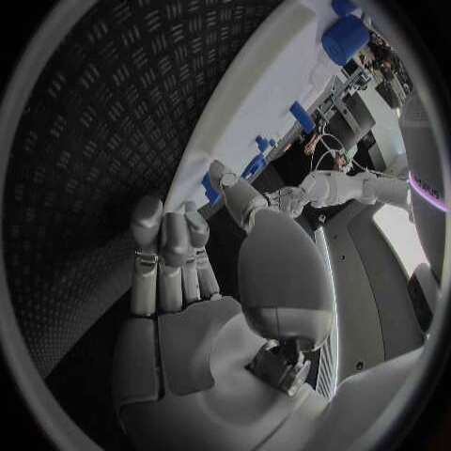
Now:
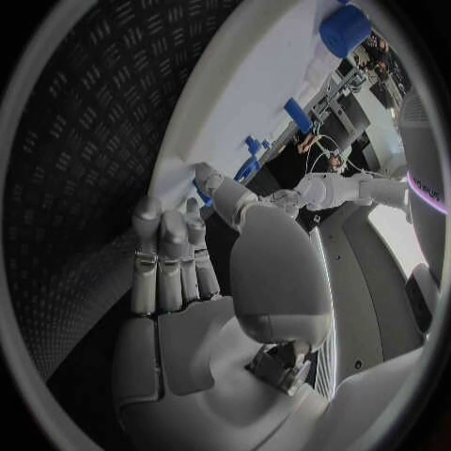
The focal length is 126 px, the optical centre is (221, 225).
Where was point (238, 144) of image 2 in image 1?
[248, 142]
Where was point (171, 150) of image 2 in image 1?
[197, 145]
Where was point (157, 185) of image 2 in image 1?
[181, 175]
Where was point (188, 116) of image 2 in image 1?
[214, 118]
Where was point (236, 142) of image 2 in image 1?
[247, 140]
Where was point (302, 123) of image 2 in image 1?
[305, 124]
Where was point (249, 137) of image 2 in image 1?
[259, 136]
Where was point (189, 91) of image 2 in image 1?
[215, 98]
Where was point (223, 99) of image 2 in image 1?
[242, 107]
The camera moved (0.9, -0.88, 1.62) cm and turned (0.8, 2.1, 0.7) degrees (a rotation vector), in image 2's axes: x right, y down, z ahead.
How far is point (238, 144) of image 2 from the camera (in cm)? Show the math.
Same point in image 1: (248, 142)
Lens distortion: too large to triangulate
Depth ≈ 10.9 cm
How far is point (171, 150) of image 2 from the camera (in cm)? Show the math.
Same point in image 1: (197, 145)
Lens distortion: too large to triangulate
Depth ≈ 6.9 cm
